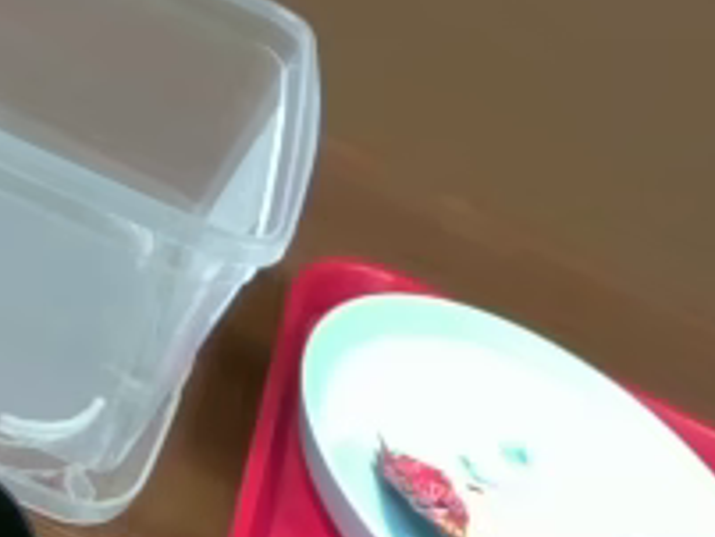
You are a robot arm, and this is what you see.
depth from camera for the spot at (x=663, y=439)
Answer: The spot at (x=663, y=439) lies at roughly 49.4 centimetres from the camera.
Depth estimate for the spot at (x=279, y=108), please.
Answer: The spot at (x=279, y=108) lies at roughly 39.2 centimetres from the camera.
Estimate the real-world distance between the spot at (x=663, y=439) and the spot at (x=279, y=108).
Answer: The distance separating the spot at (x=663, y=439) and the spot at (x=279, y=108) is roughly 21.5 centimetres.
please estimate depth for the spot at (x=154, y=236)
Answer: In camera coordinates, the spot at (x=154, y=236) has a depth of 27.8 centimetres.
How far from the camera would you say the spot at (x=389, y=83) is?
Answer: In this image, the depth of the spot at (x=389, y=83) is roughly 61.7 centimetres.
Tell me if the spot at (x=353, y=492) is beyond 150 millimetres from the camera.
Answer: Yes.
